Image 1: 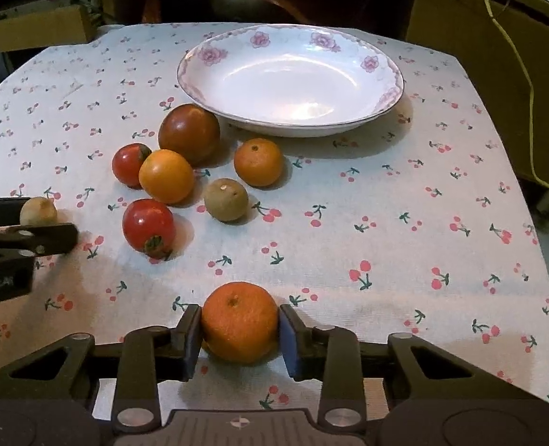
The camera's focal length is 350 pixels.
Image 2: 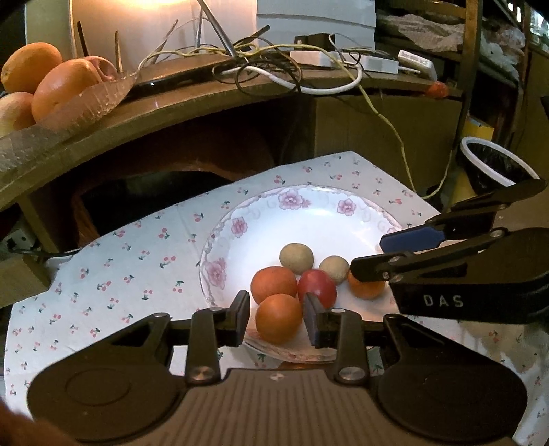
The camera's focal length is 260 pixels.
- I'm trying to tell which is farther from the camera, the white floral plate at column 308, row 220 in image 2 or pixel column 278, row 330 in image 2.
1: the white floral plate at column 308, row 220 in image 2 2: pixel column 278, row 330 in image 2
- 1
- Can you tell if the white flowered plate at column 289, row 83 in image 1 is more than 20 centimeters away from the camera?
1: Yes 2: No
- 1
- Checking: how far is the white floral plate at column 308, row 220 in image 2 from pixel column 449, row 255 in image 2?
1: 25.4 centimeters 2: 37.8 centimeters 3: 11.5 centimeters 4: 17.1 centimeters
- 4
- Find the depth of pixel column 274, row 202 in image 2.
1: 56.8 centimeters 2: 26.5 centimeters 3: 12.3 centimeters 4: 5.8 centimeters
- 2
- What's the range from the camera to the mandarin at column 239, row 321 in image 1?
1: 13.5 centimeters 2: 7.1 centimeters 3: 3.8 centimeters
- 1
